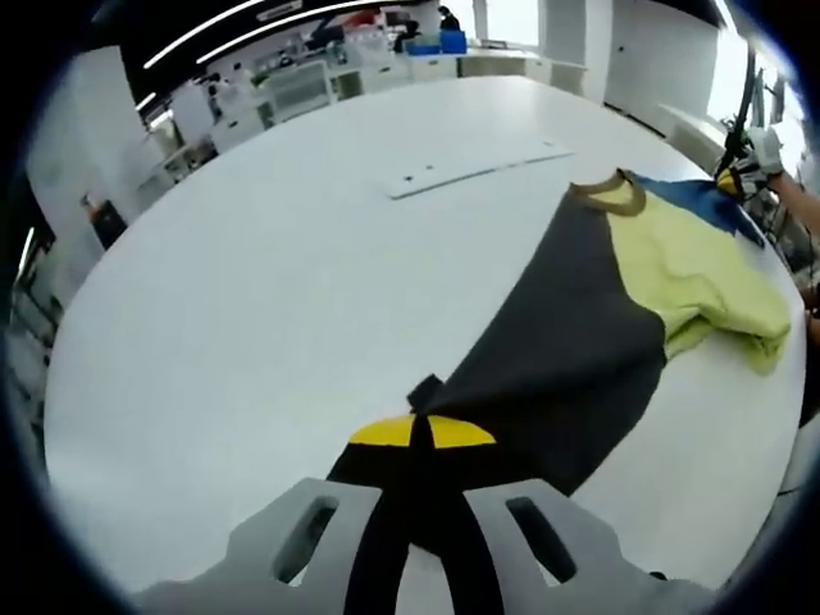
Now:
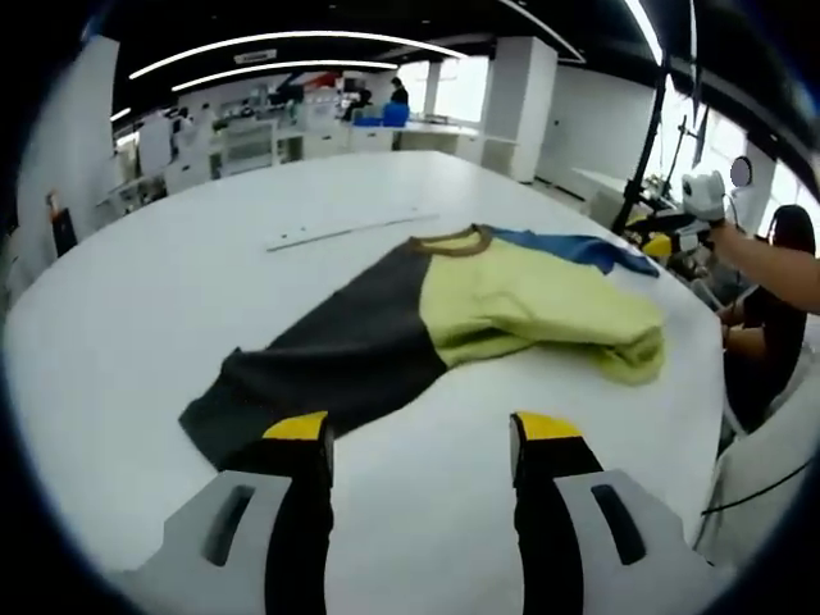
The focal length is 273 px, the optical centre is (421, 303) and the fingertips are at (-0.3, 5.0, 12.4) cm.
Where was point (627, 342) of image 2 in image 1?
[773, 336]
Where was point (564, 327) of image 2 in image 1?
[742, 316]
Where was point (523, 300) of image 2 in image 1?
[713, 283]
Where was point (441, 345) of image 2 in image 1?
[668, 339]
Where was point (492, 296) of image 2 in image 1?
[691, 277]
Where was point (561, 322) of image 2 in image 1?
[742, 313]
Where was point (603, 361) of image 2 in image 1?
[751, 350]
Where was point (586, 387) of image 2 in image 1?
[742, 378]
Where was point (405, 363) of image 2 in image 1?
[637, 366]
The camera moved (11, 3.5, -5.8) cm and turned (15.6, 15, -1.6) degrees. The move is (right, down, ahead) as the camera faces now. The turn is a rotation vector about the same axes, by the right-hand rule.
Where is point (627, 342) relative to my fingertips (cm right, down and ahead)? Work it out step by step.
In image 1: (773, 336)
Lens distortion: too large to triangulate
Estimated depth: about 20.2 cm
Right of the camera: about 19.5 cm
Down from the camera: about 3.7 cm
Offset = (right, down, depth) - fingertips = (19.5, 3.7, 20.2) - (-0.3, 5.0, 12.4) = (19.8, -1.3, 7.8) cm
If I closed now, would that point be between the fingertips? no
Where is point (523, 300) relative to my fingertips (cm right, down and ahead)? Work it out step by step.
In image 1: (713, 283)
Lens distortion: too large to triangulate
Estimated depth: about 23.9 cm
Right of the camera: about 9.4 cm
Down from the camera: about -0.3 cm
Offset = (right, down, depth) - fingertips = (9.4, -0.3, 23.9) - (-0.3, 5.0, 12.4) = (9.7, -5.3, 11.5) cm
If I closed now, would that point be between the fingertips? no
